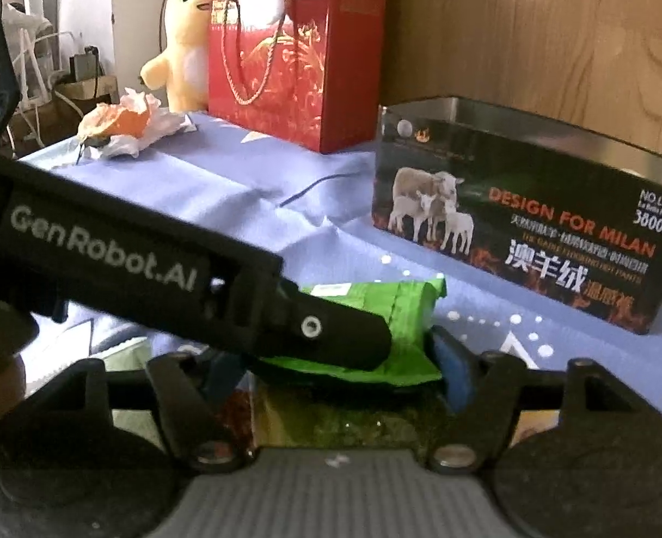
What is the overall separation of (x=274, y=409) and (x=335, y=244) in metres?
0.14

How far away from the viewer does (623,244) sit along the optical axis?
169 millimetres

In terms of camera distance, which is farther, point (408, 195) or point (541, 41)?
point (541, 41)

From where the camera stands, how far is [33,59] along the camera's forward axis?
0.54m

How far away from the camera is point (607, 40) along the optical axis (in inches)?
11.00

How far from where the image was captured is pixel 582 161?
169 millimetres

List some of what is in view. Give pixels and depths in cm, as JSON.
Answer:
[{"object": "red gift bag", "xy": [290, 58], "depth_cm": 38.1}]

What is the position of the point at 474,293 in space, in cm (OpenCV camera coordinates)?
(7.6, 1.4, 20.7)

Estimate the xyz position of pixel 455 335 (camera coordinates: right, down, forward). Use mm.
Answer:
(59, 32, 186)

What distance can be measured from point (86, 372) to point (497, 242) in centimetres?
21.0

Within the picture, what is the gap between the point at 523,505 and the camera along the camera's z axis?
0.137 feet

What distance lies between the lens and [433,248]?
0.822 ft

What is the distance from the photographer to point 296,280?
22.1cm

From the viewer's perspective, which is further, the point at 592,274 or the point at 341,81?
the point at 341,81

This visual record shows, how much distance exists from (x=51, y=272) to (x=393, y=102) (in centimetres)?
47.3

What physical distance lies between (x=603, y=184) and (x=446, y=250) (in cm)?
10.6

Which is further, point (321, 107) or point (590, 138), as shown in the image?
point (321, 107)

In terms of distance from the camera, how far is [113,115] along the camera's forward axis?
1.266ft
